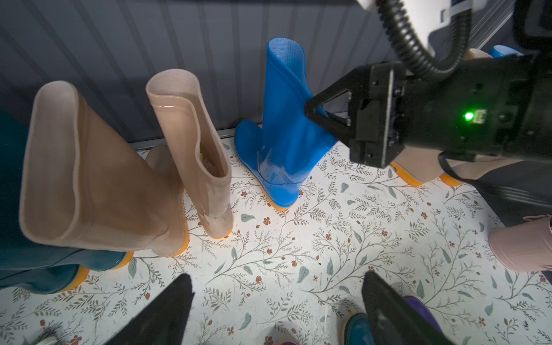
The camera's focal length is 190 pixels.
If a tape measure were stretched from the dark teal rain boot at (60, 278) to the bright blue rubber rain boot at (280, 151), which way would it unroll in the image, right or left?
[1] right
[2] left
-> 1
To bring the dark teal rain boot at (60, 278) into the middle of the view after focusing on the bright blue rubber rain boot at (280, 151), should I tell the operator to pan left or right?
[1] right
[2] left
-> 2
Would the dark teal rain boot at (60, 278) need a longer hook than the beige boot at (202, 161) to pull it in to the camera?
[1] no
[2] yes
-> 2
